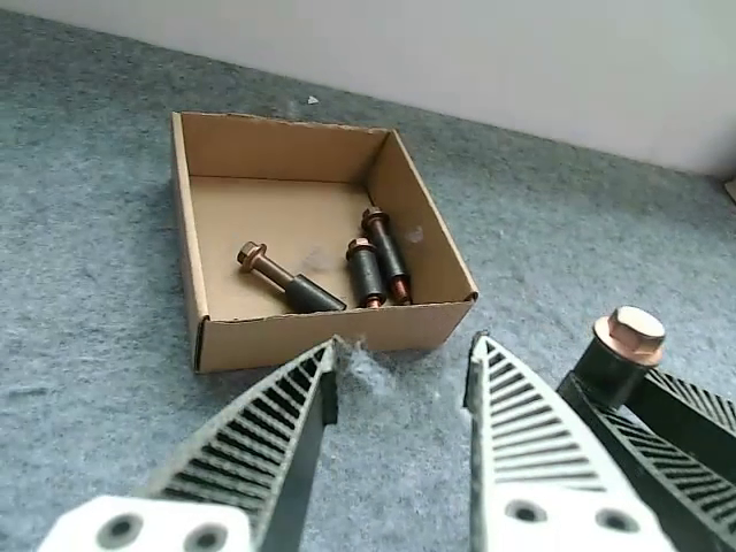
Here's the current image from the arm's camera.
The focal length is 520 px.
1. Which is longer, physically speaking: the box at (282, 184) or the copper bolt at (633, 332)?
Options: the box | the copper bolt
the box
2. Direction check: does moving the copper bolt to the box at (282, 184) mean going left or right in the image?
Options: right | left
left
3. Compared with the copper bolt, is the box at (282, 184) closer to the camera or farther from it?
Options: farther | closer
farther
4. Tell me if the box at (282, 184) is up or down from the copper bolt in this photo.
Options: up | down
up
